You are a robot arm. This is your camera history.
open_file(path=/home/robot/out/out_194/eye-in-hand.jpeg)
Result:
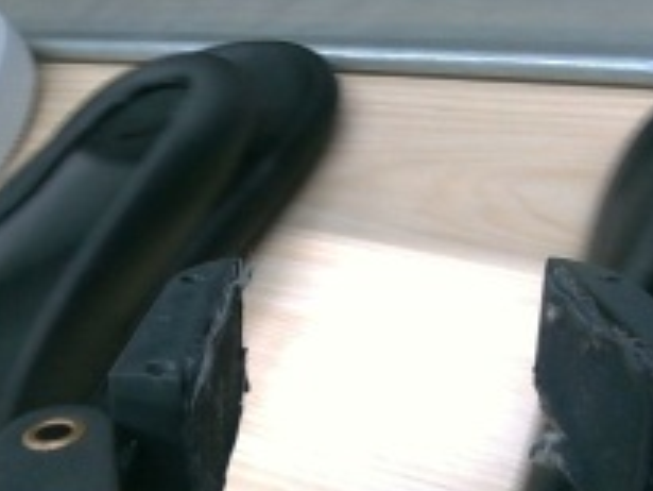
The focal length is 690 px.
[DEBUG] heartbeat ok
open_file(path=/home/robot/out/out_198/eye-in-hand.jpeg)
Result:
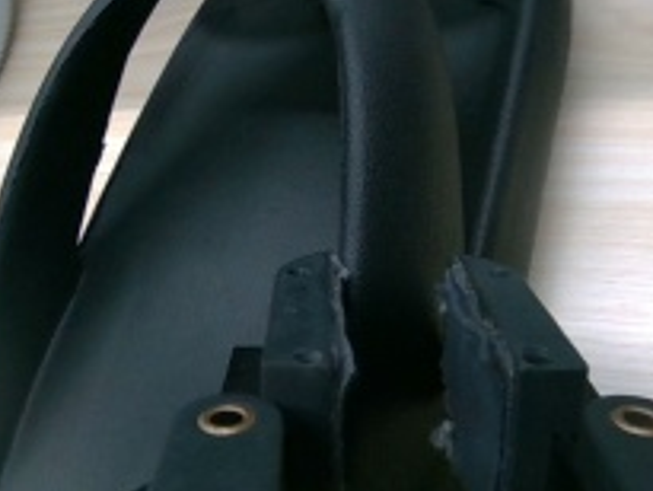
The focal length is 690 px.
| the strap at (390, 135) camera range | 9.1 cm |
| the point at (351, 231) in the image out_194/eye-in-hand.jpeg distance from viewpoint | 24.5 cm |
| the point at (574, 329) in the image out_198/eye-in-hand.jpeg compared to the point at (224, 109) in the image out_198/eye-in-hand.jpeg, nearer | The point at (574, 329) in the image out_198/eye-in-hand.jpeg |
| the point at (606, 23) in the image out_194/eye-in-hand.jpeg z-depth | 29.0 cm |
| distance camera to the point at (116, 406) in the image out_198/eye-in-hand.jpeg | 15.8 cm |
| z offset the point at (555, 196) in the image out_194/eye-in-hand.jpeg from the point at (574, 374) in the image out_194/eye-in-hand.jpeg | 14.6 cm |
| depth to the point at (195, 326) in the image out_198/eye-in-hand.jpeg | 15.9 cm |
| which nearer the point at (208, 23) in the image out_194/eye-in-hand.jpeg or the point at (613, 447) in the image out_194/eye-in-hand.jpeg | The point at (613, 447) in the image out_194/eye-in-hand.jpeg |
